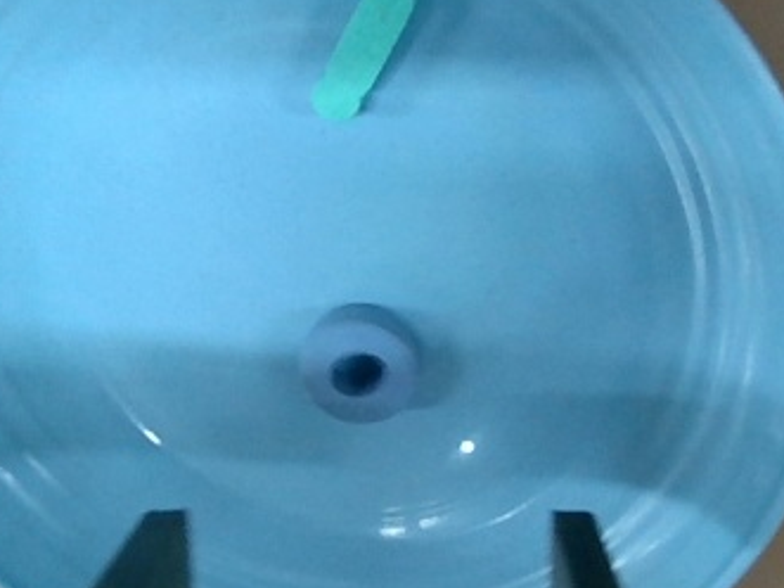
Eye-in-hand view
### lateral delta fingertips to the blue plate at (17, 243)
left: 7.5 centimeters

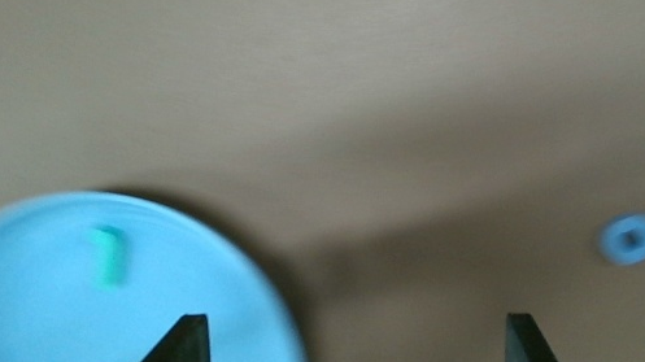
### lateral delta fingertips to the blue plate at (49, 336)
left: 17.4 centimeters

